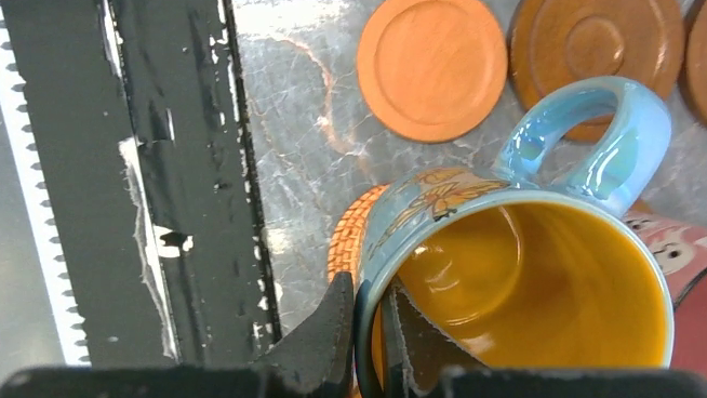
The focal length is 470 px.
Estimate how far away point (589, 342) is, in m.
0.15
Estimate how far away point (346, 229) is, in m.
0.29
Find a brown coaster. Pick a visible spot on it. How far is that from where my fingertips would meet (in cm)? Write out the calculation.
Where the fingertips would meet: at (371, 281), depth: about 14.9 cm
Brown coaster: at (598, 17), depth: about 27.9 cm
Ahead = object depth - fingertip depth = 27.9 - 14.9 = 13.0 cm
Right of the fingertips: about 13.5 cm
Down from the fingertips: about -14.3 cm
Distance = sqrt(ahead^2 + right^2 + down^2) = sqrt(13.0^2 + 13.5^2 + (-14.3)^2) = 23.6 cm
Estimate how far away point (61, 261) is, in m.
0.28
